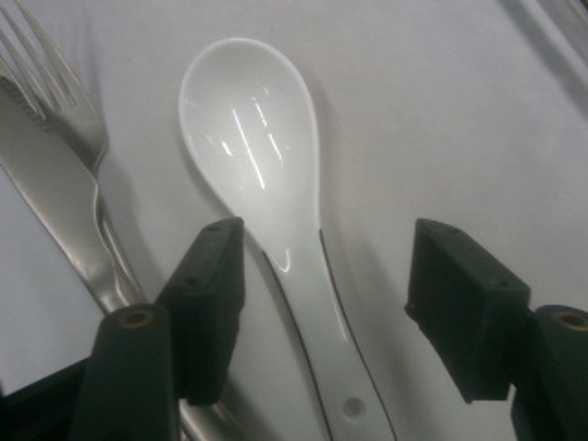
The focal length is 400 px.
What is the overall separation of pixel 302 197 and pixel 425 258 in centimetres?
4.7

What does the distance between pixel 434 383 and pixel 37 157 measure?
143mm

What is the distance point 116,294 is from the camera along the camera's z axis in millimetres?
123

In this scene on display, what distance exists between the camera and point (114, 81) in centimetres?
15.1

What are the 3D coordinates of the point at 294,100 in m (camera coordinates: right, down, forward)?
(0.000, -0.040, 0.131)

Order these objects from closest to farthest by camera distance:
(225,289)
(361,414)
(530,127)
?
1. (225,289)
2. (361,414)
3. (530,127)

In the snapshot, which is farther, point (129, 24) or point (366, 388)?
point (129, 24)

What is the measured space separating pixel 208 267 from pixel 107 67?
0.116m

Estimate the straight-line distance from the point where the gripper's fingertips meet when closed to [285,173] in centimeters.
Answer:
2.9

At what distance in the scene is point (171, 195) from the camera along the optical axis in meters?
0.138

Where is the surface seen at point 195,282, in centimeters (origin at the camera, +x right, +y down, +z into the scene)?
(-1.8, 1.1, 7.2)

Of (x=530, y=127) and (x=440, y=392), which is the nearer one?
(x=440, y=392)

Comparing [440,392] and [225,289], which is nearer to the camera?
[225,289]

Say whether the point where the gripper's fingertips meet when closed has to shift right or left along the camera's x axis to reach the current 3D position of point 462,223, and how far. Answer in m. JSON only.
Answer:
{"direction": "right", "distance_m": 0.047}

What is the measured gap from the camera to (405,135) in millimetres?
140

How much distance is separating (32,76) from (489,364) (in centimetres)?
17.9

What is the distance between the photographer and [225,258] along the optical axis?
0.082 metres

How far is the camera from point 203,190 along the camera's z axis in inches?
5.44

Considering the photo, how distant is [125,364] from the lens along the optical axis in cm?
5.6

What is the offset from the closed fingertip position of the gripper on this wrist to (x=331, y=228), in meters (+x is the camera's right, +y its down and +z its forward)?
(0.004, -0.004, 0.020)

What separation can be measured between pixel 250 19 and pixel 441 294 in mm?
128

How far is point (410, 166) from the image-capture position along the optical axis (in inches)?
5.39

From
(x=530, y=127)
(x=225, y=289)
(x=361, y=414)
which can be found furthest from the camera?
(x=530, y=127)

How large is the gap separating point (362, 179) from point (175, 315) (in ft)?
0.284

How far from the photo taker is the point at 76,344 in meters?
0.127

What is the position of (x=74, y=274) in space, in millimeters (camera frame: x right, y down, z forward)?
(-73, 18, 132)

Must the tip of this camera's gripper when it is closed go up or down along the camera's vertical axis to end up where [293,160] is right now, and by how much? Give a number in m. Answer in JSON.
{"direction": "up", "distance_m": 0.026}
